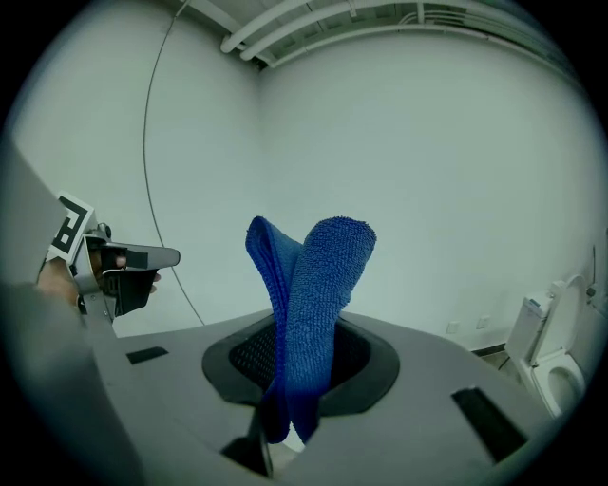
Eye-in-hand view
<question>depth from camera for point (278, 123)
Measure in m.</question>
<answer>About 0.961 m.</answer>
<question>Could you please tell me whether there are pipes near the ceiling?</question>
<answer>Yes, there are.</answer>
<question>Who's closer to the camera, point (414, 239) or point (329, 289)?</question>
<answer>Point (329, 289).</answer>
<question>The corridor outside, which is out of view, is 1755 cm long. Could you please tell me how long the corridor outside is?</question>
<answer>The corridor outside is 1755 cm long.</answer>
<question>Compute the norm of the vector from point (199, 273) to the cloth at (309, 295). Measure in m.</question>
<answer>About 0.736 m.</answer>
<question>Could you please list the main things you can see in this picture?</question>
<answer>Cloth, gripper, toilet, pipes, cable, walls</answer>
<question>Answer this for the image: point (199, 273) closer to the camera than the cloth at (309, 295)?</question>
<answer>No.</answer>
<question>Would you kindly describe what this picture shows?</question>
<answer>A fisheye view of a pale-walled room shows a gripper in front holding something blue, with a second hand-held device on the left and a white bathroom fixture on the right.</answer>
